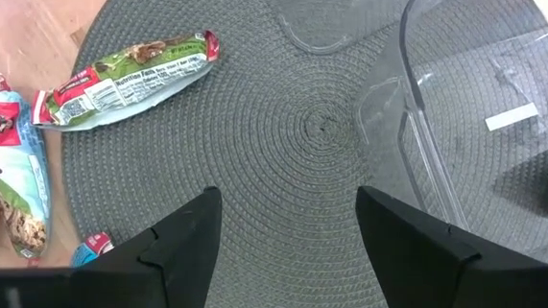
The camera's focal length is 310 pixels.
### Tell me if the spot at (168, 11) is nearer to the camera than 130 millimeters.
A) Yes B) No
B

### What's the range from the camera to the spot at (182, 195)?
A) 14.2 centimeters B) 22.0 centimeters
B

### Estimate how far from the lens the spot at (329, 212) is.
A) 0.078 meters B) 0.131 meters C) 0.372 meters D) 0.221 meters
D

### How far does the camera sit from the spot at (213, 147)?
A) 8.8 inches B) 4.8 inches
A

